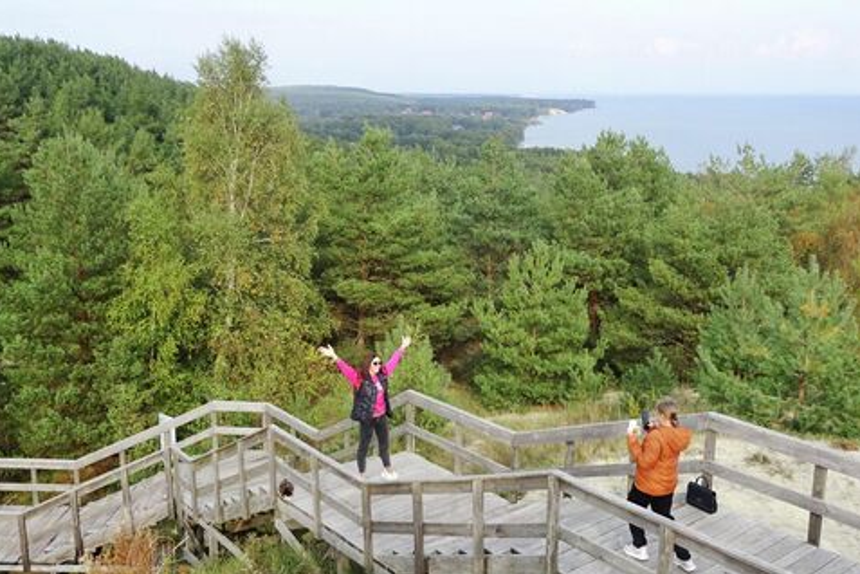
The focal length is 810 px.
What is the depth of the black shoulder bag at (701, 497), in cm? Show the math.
Edges: (702, 475), (702, 512)
Actual size: about 30.1 cm
Size in the image = 512 - 475 = 37 px
Distance from the camera = focal length * actual size / size in the image = 810 * 30.1 / 37 = 658.9 cm
